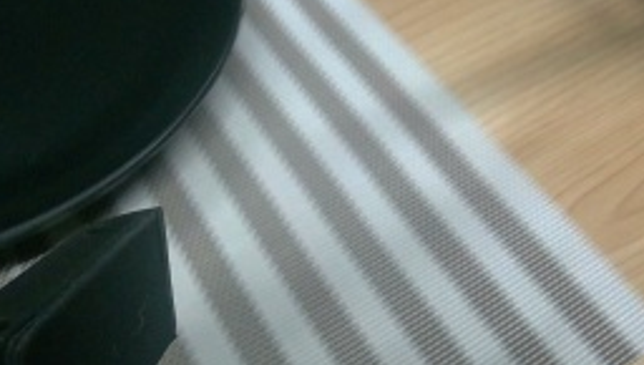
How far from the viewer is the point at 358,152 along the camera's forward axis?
0.661 ft

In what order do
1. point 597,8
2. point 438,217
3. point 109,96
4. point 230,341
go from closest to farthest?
1. point 230,341
2. point 438,217
3. point 109,96
4. point 597,8

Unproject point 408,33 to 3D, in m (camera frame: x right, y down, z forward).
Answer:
(0.038, -0.063, 0.235)

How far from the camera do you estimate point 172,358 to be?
0.162m

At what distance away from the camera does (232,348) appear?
0.163 metres

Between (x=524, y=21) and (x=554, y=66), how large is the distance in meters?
0.028

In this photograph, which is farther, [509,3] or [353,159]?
[509,3]

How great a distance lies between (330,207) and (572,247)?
83 millimetres

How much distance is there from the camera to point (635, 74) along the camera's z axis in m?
0.220

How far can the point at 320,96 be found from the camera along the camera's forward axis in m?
0.217

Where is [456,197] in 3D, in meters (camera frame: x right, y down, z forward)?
(0.048, 0.005, 0.190)

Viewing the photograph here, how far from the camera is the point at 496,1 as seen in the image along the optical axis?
0.807 ft

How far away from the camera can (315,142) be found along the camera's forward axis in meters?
0.204

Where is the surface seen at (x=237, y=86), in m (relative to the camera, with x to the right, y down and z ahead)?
(-0.032, -0.037, 0.220)

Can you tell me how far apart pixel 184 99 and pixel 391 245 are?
3.25 inches

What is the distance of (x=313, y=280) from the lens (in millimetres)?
174

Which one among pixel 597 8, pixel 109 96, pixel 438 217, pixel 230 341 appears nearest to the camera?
pixel 230 341

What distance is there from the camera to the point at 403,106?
0.213m

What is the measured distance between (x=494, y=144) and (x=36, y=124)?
0.165 meters

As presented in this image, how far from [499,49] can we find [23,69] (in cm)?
18.7

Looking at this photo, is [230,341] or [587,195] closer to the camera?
[230,341]

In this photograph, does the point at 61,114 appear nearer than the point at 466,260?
No

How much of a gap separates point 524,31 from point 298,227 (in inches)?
5.33
